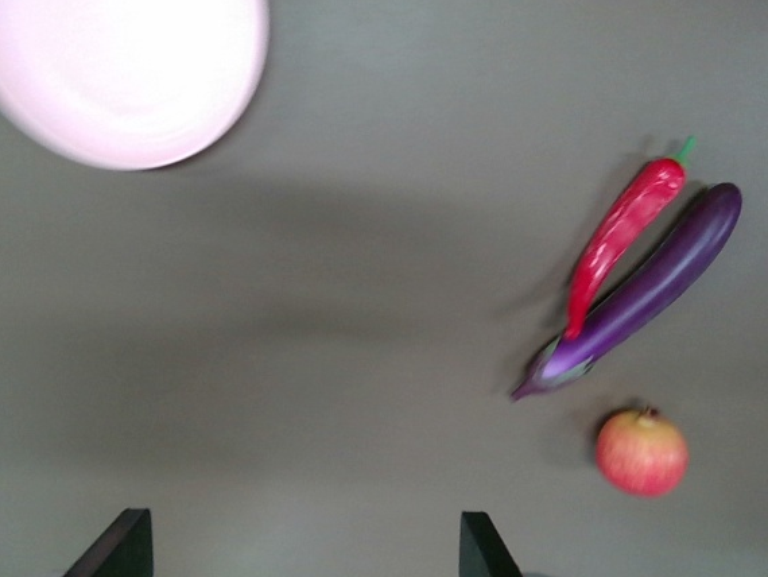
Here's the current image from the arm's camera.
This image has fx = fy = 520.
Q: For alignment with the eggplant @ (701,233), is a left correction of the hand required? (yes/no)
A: no
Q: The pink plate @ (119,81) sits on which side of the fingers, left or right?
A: left
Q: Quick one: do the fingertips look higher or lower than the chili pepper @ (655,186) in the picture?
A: lower
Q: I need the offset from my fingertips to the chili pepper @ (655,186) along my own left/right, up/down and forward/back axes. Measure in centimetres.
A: 25.8 cm to the right, then 14.9 cm up, then 25.9 cm forward
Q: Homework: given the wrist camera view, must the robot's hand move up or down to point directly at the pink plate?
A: up
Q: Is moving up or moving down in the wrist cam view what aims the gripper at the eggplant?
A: up
